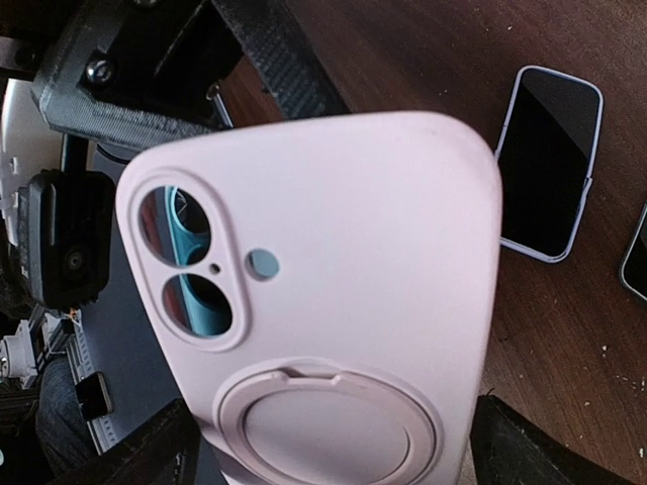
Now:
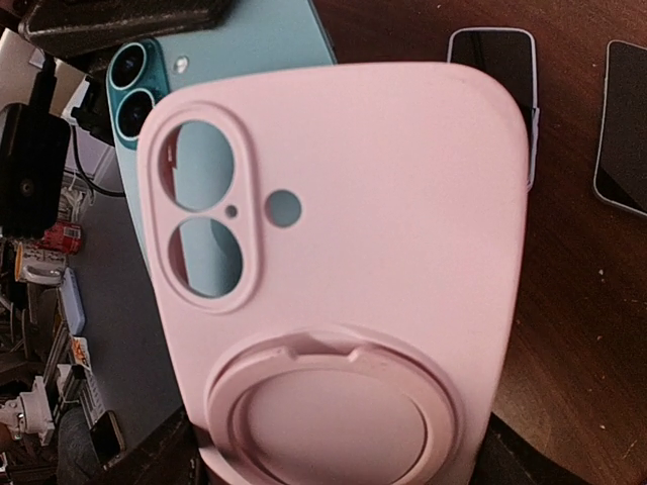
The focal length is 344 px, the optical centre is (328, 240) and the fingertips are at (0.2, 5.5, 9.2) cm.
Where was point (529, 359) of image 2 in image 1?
[522, 409]
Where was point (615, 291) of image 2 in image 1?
[611, 367]
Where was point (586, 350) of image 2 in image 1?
[573, 411]
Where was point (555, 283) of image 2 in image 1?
[562, 349]
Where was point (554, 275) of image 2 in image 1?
[563, 342]
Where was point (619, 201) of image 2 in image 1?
[637, 289]
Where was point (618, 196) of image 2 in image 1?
[638, 283]
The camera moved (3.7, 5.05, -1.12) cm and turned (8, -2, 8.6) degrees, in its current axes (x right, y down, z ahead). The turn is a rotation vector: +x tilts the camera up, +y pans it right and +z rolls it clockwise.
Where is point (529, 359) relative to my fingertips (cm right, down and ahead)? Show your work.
In image 1: (522, 409)
Lens distortion: too large to triangulate
Estimated depth ≈ 19.6 cm
Right of the camera ≈ 13.6 cm
Down from the camera ≈ 8.1 cm
Offset = (right, down, depth) - fingertips = (13.6, 8.1, 19.6) - (0.2, 5.5, 9.2) = (13.4, 2.6, 10.4) cm
If I closed now, would that point be between the fingertips? no
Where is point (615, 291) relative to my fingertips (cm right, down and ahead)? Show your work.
In image 1: (611, 367)
Lens distortion: too large to triangulate
Estimated depth ≈ 17.2 cm
Right of the camera ≈ 19.2 cm
Down from the camera ≈ 3.4 cm
Offset = (right, down, depth) - fingertips = (19.2, 3.4, 17.2) - (0.2, 5.5, 9.2) = (19.0, -2.1, 8.0) cm
If I closed now, would that point be between the fingertips? no
